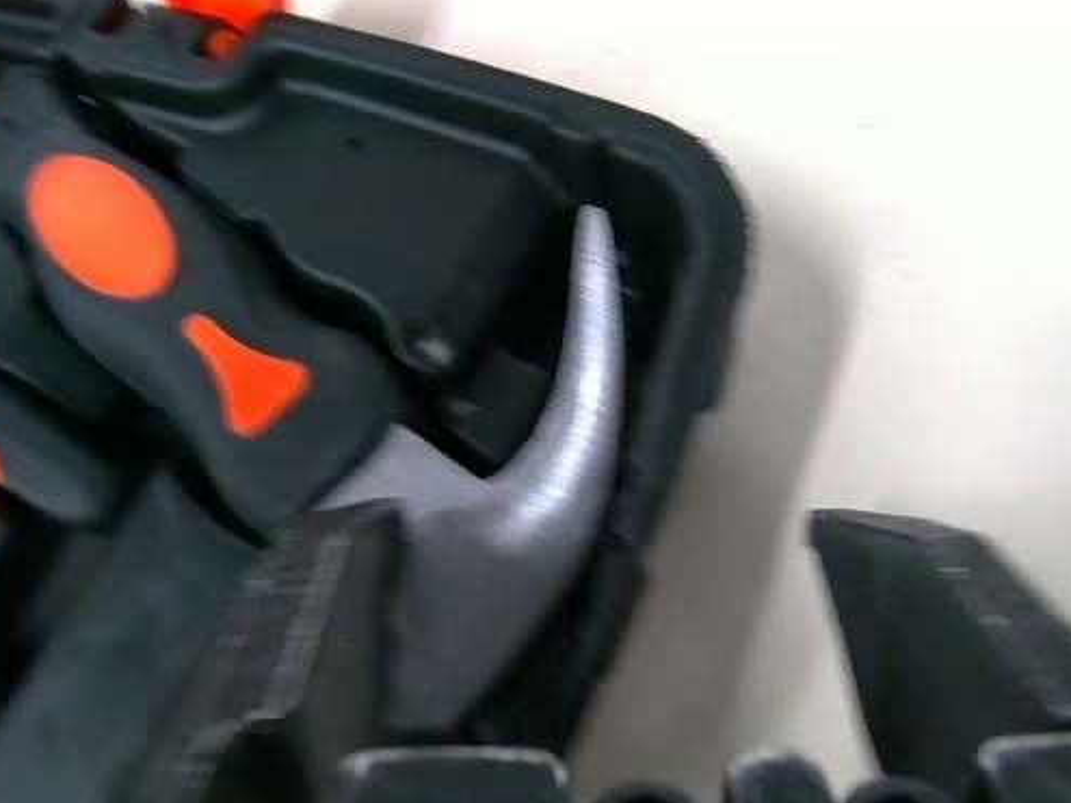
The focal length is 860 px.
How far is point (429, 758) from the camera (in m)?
0.059
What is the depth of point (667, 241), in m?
0.126
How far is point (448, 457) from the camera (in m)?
0.120
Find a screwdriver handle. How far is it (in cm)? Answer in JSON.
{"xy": [282, 401], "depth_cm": 12.3}
